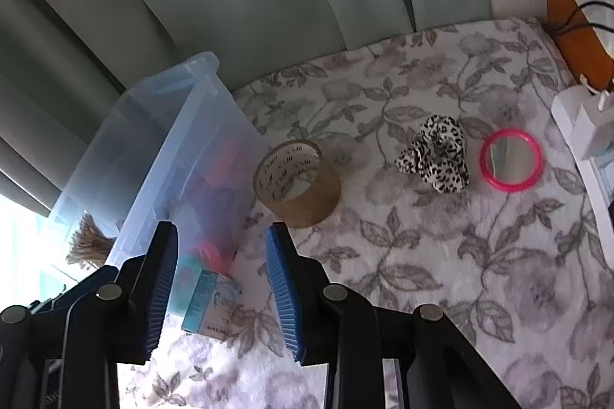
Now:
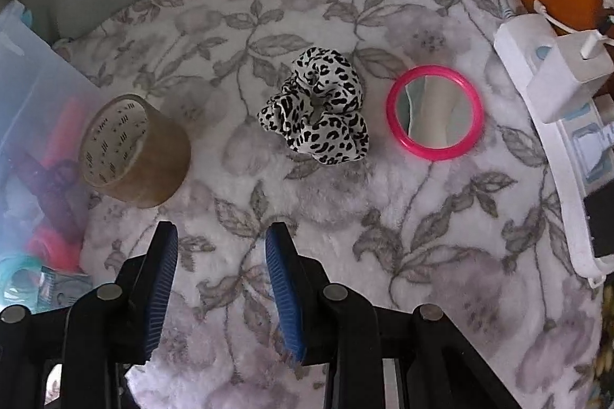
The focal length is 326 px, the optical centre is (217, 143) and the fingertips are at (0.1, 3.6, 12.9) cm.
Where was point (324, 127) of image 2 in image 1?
[444, 165]
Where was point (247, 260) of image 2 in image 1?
[383, 262]
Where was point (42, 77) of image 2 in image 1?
[225, 118]
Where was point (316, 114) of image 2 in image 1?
[437, 159]
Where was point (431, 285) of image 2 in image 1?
[508, 275]
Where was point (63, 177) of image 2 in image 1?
[221, 201]
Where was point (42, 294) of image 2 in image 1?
[197, 292]
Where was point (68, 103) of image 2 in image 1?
[229, 144]
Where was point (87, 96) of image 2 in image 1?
[247, 140]
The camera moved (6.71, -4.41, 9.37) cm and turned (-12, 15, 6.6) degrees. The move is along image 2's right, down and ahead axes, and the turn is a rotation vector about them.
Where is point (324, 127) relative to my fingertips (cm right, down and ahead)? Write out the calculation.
Same point in image 1: (444, 165)
Lens distortion: significant, but it mostly cancels in the depth
With the camera's turn undone = (444, 165) rotated by (12, -15, -6.6) degrees = (334, 79)
Parallax in y = 79 − 127 = -48 px
Pixels from centre = 79 − 143 = -64 px
Depth = (focal length × move down − pixels from centre × move ahead) ÷ parallax = (326 × (-4.41) − (-64) × 9.37) ÷ (-48) = (-1437.66 − (-599.68)) ÷ (-48) = -837.98 ÷ (-48) = 17.5 cm
Right of the camera ≈ 6.0 cm
Down from the camera ≈ -0.9 cm
Offset = (right, down, depth) − fingertips = (6.0, -0.9, 17.5) − (0.1, 3.6, 12.9) = (5.9, -4.5, 4.6) cm
Between the fingers? no
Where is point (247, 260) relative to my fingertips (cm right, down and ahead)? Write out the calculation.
Same point in image 1: (383, 262)
Lens distortion: too large to triangulate
Depth by eye ≈ 21.4 cm
Right of the camera ≈ 2.0 cm
Down from the camera ≈ 8.1 cm
Offset = (right, down, depth) − fingertips = (2.0, 8.1, 21.4) − (0.1, 3.6, 12.9) = (1.9, 4.5, 8.5) cm
Between the fingers? no
